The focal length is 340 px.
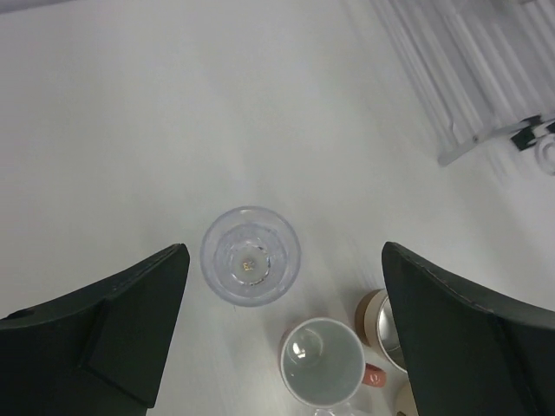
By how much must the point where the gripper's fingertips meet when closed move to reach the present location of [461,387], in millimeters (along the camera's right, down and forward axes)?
(43, 25, -67)

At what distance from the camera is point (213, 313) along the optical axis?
13.69 inches

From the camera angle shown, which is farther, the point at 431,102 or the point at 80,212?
the point at 431,102

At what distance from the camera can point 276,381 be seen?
337 millimetres

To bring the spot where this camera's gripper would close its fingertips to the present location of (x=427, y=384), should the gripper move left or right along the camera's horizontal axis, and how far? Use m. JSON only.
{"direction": "right", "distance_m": 0.044}

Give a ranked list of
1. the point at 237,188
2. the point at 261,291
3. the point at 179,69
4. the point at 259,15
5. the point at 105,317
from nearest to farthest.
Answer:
1. the point at 105,317
2. the point at 261,291
3. the point at 237,188
4. the point at 179,69
5. the point at 259,15

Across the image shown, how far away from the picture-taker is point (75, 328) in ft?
0.234

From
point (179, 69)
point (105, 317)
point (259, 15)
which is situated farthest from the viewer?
point (259, 15)

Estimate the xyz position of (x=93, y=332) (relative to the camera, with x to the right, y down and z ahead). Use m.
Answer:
(-0.044, 0.029, 0.078)

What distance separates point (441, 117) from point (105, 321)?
0.457 m

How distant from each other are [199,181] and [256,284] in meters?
0.131

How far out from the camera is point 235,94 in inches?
16.26

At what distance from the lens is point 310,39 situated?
1.459 feet

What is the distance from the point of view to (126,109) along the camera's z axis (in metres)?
0.393

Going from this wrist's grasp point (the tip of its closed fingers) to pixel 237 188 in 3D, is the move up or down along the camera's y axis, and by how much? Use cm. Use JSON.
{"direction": "up", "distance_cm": 4.2}

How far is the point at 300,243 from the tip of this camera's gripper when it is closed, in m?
0.228

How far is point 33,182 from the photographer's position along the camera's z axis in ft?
1.188

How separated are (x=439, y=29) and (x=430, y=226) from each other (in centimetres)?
28.8

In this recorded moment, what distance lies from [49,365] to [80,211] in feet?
1.126

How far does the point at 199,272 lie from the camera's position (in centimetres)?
35.7

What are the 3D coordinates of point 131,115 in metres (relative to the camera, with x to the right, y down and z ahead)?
(-0.176, -0.108, 0.392)

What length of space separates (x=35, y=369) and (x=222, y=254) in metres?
0.303

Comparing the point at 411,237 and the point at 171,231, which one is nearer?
the point at 171,231

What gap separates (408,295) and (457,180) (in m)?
0.350

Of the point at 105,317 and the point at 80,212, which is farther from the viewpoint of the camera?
the point at 80,212

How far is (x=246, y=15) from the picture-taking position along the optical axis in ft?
1.456

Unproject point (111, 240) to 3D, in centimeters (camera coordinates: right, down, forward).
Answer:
(-18.0, 3.4, 35.5)
